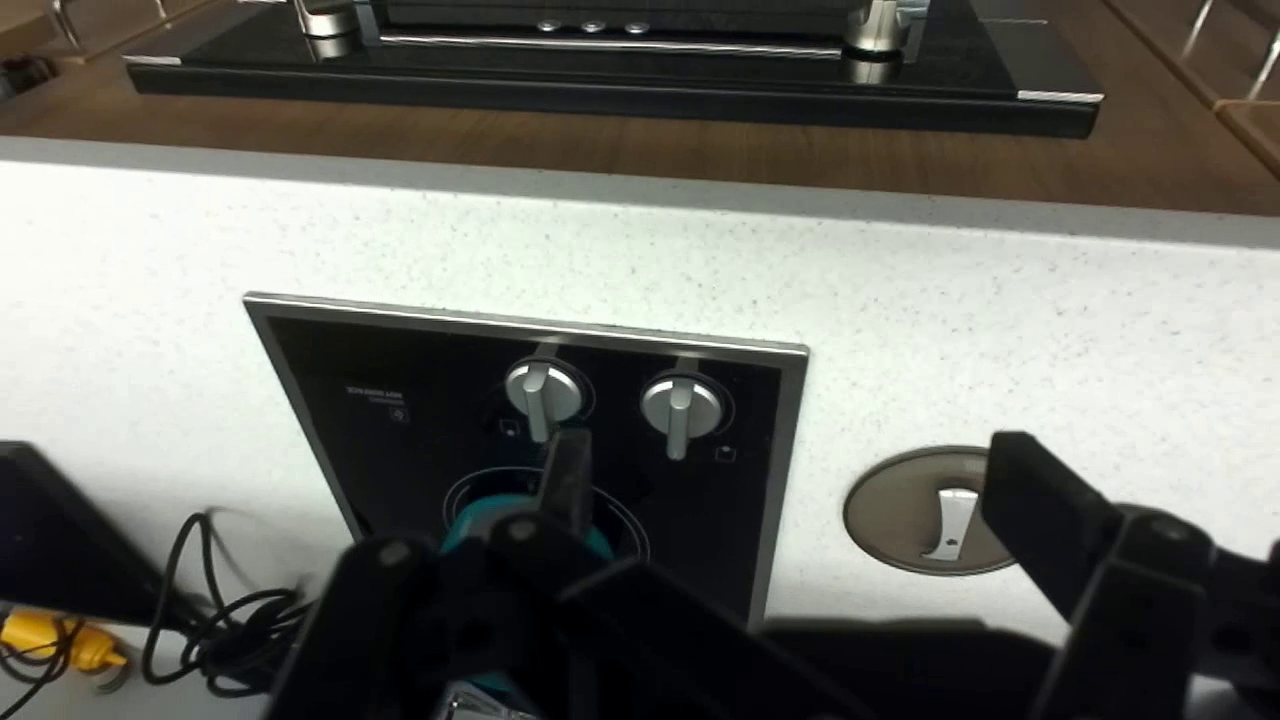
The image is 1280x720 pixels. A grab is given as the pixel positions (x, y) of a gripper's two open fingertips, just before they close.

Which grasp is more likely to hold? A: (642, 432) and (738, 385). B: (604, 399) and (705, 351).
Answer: A

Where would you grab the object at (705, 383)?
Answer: [[635, 425], [735, 382]]

